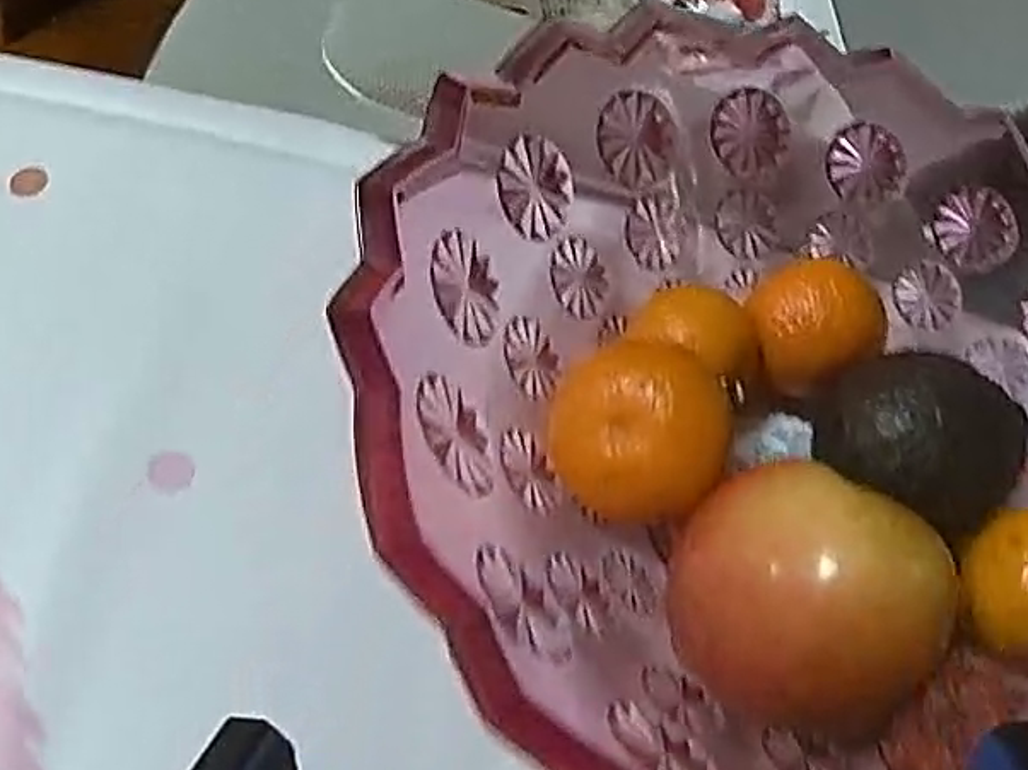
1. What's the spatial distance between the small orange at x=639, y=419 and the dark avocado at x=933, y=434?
7.9 centimeters
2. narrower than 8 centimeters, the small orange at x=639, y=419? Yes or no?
Yes
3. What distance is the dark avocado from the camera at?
26.7 centimeters
